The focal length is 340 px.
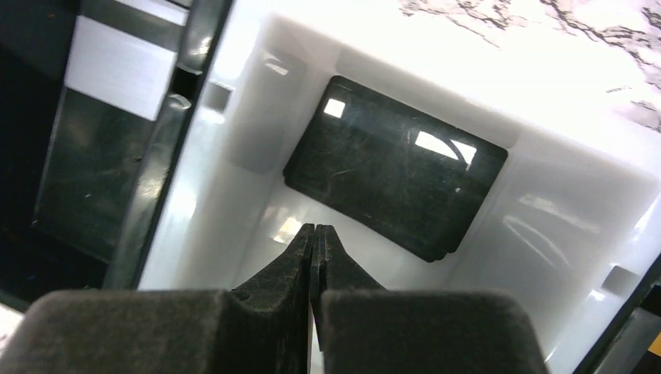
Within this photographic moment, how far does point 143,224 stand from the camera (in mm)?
96

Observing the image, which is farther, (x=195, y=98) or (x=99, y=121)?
(x=99, y=121)

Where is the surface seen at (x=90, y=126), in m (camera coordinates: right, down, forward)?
(-0.127, -0.033, 0.175)

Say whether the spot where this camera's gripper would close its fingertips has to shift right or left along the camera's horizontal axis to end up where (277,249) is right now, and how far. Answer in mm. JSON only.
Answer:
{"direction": "left", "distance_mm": 22}

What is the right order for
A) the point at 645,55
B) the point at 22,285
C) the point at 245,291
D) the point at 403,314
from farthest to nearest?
the point at 22,285 > the point at 645,55 > the point at 245,291 > the point at 403,314

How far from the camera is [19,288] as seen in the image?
0.170 meters

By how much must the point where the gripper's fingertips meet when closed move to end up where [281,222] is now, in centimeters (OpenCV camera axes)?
(-2.0, -0.2, 2.3)

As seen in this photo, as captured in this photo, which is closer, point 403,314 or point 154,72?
point 403,314

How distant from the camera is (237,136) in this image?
9.6cm

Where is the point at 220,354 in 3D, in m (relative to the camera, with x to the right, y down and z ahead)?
(-0.011, 0.017, 0.034)

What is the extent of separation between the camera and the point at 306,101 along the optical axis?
0.512 feet

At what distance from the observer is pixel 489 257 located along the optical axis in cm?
14.8

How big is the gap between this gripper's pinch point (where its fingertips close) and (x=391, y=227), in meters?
0.038

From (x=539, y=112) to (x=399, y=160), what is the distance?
8.2 centimetres

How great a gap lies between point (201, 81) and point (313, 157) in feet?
0.264

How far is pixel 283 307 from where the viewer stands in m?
0.060

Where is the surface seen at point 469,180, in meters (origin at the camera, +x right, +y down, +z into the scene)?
(0.062, -0.004, 0.154)

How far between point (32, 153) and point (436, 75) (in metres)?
0.201

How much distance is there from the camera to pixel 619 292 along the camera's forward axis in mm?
83

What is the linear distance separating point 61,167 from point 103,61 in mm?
62

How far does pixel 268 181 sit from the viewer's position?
15.8 centimetres

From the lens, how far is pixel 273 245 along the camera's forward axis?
175 millimetres

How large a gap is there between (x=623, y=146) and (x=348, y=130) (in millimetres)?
102

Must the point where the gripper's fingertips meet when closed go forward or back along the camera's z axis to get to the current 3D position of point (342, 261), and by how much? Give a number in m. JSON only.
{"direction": "back", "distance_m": 0.049}

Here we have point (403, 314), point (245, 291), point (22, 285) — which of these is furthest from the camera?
point (22, 285)

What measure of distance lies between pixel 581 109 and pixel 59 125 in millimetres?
226
